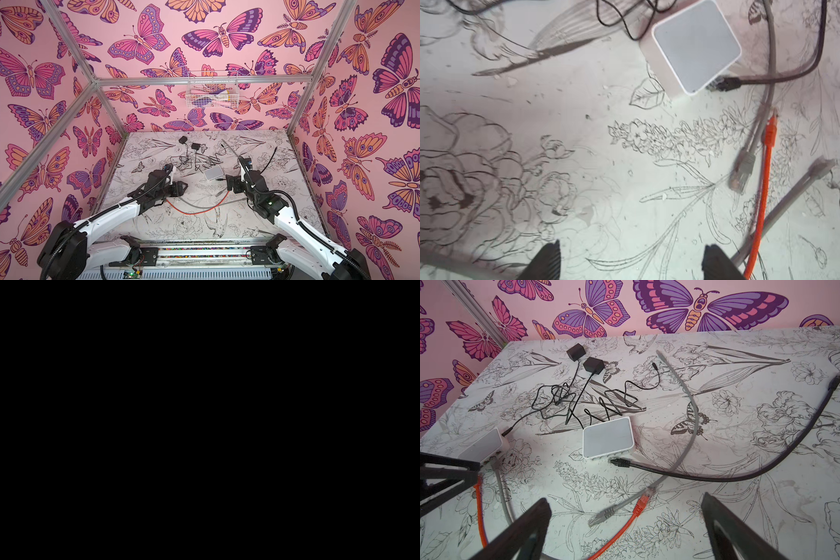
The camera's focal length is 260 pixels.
### In a straight line, how far is the black plug at [727, 84] from the fingertips, in inches?
8.6 in

